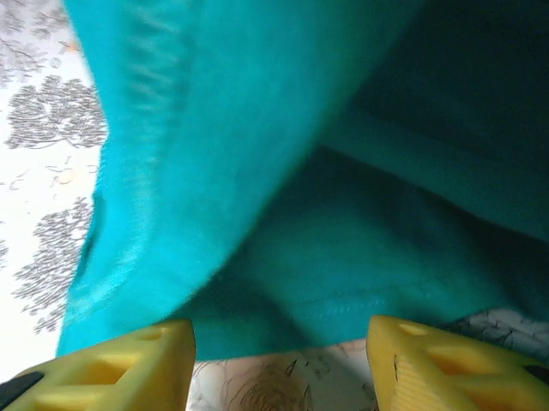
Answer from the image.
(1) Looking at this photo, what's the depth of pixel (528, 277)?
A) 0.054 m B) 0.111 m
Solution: B)
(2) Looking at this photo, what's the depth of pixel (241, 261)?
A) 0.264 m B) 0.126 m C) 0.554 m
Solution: B)
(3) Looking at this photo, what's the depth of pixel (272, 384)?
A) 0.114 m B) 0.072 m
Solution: A)
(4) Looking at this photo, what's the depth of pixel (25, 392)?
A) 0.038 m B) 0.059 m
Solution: B)
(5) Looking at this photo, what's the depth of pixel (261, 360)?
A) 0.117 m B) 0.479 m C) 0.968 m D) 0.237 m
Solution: A)
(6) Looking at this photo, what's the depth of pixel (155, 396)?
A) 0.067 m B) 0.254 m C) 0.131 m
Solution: A)
